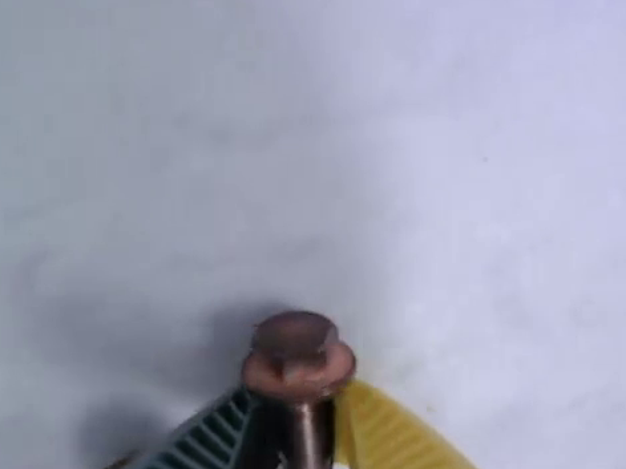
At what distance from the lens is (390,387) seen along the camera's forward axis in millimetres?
125

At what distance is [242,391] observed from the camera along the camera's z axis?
4.52 inches

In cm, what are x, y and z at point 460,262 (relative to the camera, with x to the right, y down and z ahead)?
(3.0, 0.6, 12.0)

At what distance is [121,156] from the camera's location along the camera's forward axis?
0.353ft

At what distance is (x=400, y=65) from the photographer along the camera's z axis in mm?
109

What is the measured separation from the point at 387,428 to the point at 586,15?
0.08m

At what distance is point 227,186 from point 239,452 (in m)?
0.05

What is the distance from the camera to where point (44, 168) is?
0.11m

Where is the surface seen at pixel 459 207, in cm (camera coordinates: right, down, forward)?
(2.9, -0.5, 11.7)

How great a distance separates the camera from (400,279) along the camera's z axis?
12.0cm

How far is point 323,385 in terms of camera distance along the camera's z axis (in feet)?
0.34

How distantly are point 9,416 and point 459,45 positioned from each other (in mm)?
110

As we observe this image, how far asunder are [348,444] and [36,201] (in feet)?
0.23

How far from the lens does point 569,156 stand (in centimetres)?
11.8

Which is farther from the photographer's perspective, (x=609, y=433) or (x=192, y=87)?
(x=609, y=433)
